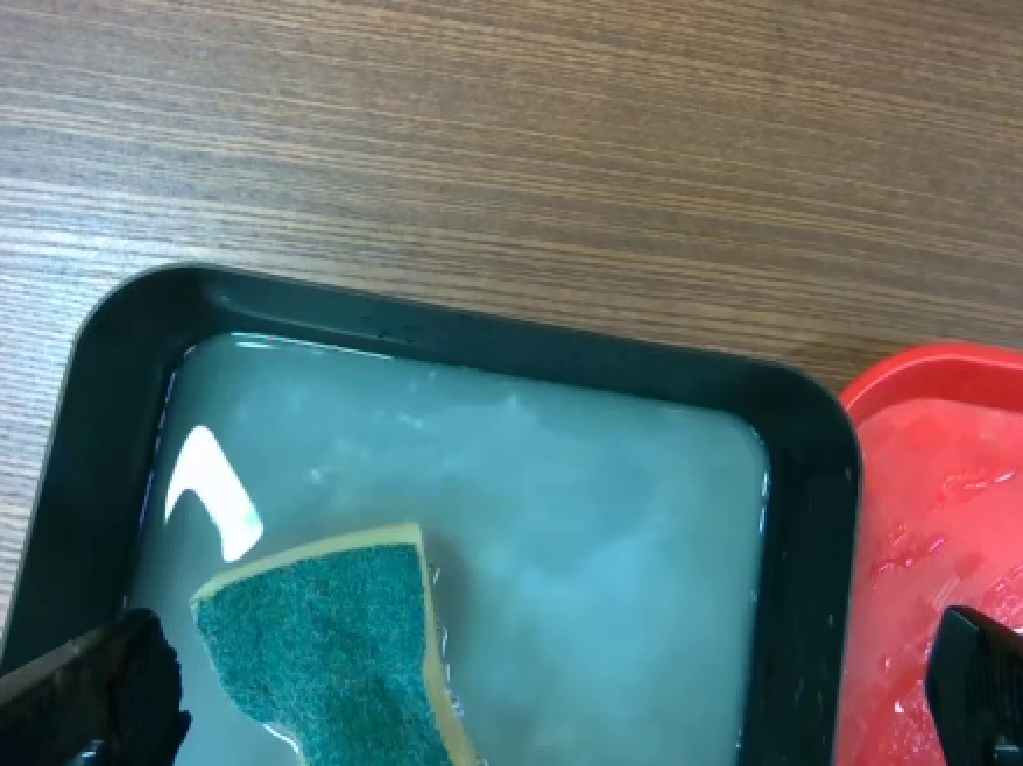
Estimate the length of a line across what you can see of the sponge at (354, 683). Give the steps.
Physical size ≈ 4.6 cm
Edges: (245, 713), (441, 660)
Apparent size = √((441 - 245)² + (713 - 660)²) = 203 px
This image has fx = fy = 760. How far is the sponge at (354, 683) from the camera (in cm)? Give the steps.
Distance from the camera = focal length × physical size / apparent size = 760 × 4.6 / 203 = 17.2 cm
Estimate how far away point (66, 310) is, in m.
0.212
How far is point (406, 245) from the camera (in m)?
0.225
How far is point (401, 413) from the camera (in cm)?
21.3
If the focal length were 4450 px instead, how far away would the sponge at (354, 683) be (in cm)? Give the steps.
Distance from the camera = focal length × physical size / apparent size = 4450 × 4.6 / 203 = 100.8 cm
